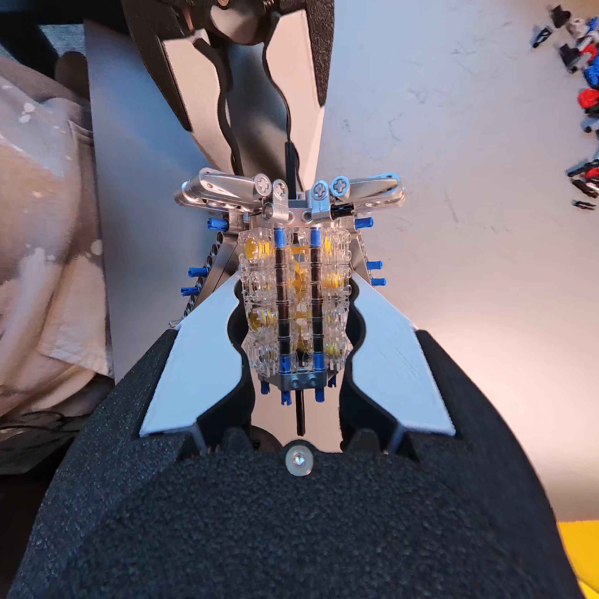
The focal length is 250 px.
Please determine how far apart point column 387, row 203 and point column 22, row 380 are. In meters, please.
Approximately 0.280 meters
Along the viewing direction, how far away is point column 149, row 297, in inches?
Approximately 8.5 inches
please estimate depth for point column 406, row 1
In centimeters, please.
Approximately 21.7 centimeters
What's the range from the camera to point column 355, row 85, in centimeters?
Approximately 21.8 centimeters
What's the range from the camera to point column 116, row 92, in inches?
Approximately 8.2 inches
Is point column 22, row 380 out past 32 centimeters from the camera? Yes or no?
No
